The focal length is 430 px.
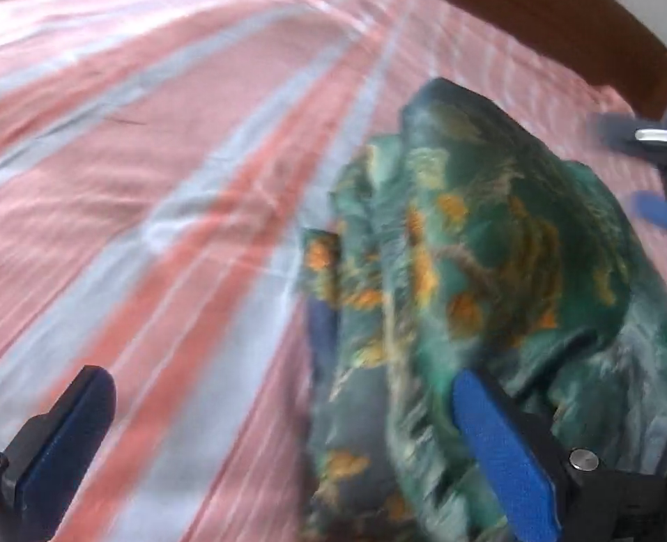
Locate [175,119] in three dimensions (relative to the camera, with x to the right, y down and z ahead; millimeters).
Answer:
(-130, -127, 327)

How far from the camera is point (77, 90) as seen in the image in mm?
301

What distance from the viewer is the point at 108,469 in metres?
0.144

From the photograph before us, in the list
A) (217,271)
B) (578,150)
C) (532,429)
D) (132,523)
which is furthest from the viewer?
(578,150)

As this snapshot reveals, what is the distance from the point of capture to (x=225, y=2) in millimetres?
601

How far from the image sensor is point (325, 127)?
1.332 ft

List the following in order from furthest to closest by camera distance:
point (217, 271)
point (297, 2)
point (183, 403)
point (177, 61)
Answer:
point (297, 2), point (177, 61), point (217, 271), point (183, 403)

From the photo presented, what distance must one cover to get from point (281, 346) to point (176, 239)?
0.090 metres

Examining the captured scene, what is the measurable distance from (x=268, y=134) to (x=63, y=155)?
175 mm

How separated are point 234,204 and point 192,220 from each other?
0.114 ft

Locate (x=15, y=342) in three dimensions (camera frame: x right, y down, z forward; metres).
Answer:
(-0.145, 0.035, 0.158)

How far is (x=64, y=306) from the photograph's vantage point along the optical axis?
0.182 metres

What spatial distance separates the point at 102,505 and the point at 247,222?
0.192 m

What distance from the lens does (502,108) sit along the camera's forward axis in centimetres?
94.9

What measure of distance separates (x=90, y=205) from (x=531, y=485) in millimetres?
261

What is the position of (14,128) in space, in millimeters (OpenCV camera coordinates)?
(-232, -105, 241)

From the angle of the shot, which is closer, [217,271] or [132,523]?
[132,523]

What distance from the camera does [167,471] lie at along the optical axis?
153 mm

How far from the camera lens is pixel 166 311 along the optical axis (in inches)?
8.21

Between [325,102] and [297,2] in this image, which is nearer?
[325,102]

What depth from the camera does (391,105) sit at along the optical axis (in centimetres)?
54.7

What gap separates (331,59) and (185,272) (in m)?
0.479

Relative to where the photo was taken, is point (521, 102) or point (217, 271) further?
point (521, 102)
